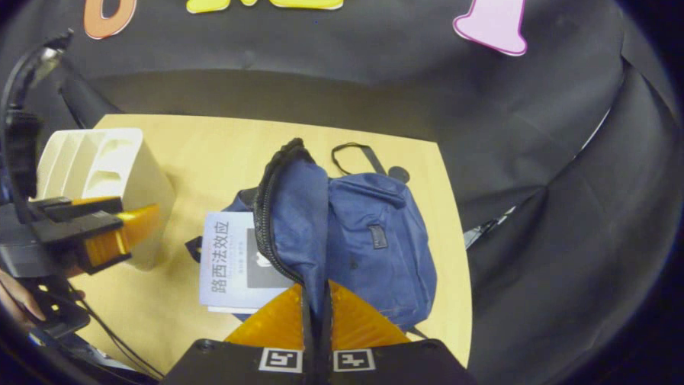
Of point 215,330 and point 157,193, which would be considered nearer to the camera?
point 215,330

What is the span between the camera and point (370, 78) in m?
0.495

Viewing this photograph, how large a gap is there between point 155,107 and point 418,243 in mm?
866

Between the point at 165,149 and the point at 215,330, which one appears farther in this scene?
the point at 165,149

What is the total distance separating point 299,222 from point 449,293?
41.2 centimetres

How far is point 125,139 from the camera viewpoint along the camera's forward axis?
0.990 ft

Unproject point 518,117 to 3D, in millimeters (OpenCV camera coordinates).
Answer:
(460, -215, 503)

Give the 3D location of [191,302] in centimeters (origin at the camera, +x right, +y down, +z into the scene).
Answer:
(-25.5, 21.9, 33.8)

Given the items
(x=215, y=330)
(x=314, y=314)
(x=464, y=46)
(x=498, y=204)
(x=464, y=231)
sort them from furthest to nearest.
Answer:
1. (x=464, y=231)
2. (x=498, y=204)
3. (x=464, y=46)
4. (x=215, y=330)
5. (x=314, y=314)

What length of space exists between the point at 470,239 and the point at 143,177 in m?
1.341

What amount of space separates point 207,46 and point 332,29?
0.297 metres

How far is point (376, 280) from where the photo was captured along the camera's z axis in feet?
1.245

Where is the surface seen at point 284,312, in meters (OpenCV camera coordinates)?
(-0.025, 0.064, 0.102)

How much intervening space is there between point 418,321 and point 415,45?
56.8 cm

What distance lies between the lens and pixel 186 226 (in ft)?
1.413

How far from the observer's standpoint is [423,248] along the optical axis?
420mm

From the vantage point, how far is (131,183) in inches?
11.50

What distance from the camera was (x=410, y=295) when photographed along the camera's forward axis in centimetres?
36.4

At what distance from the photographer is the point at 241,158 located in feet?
1.854

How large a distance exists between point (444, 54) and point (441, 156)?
32.7cm

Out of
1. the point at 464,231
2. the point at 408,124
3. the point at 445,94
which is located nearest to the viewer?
the point at 445,94

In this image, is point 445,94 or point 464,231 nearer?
point 445,94

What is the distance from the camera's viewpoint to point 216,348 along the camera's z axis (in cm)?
6.2
